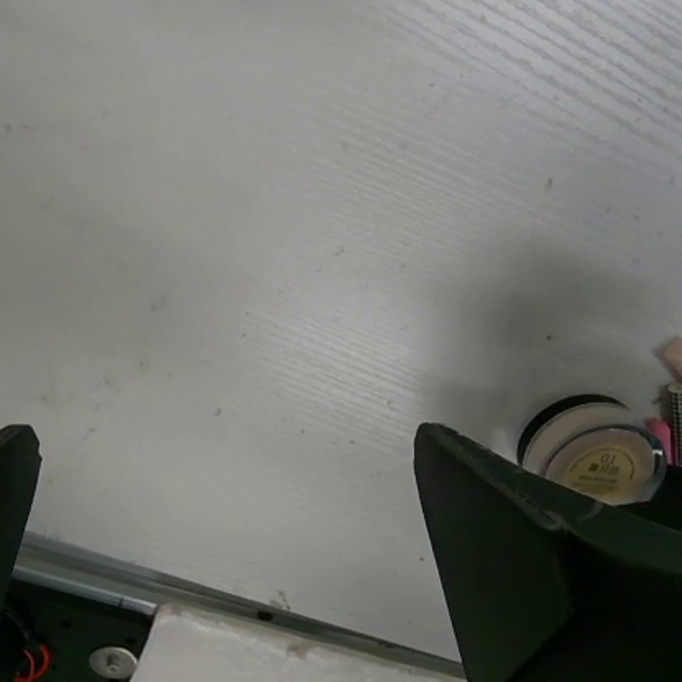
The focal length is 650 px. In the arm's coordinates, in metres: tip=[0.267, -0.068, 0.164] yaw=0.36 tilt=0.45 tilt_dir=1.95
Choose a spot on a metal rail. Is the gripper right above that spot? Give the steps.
Metal rail: at (68, 569)
Where the gripper would land: (235, 256)
Offset right in the image ≈ -0.102 m
Offset up in the image ≈ -0.190 m
Image right, in the arm's axes = (cos(yaw), sin(yaw)) = (cos(0.36), sin(0.36)) = (0.936, 0.352)
Image up, in the arm's axes = (-sin(yaw), cos(yaw)) = (-0.352, 0.936)
Move = offset right × image right + offset up × image up = -0.102 × (0.936, 0.352) + (-0.190) × (-0.352, 0.936) = (-0.029, -0.214) m
Goal = tip + move = (0.267, -0.068) + (-0.029, -0.214) = (0.238, -0.282) m
Distance to move = √((-0.029)² + (-0.214)²) = 0.216 m
Lined up (within 0.02 m)? 0.216 ≥ 0.02, so no
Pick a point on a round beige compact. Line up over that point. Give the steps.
Round beige compact: at (587, 442)
Where the gripper would land: (235, 256)
Offset right in the image ≈ 0.165 m
Offset up in the image ≈ -0.084 m
Image right, in the arm's axes = (cos(yaw), sin(yaw)) = (cos(0.36), sin(0.36)) = (0.936, 0.352)
Image up, in the arm's axes = (-sin(yaw), cos(yaw)) = (-0.352, 0.936)
Move = offset right × image right + offset up × image up = 0.165 × (0.936, 0.352) + (-0.084) × (-0.352, 0.936) = (0.184, -0.021) m
Goal = tip + move = (0.267, -0.068) + (0.184, -0.021) = (0.451, -0.089) m
Distance to move = √(0.184² + (-0.021)²) = 0.185 m
Already lined up (within 0.02 m)? 0.185 ≥ 0.02, so no
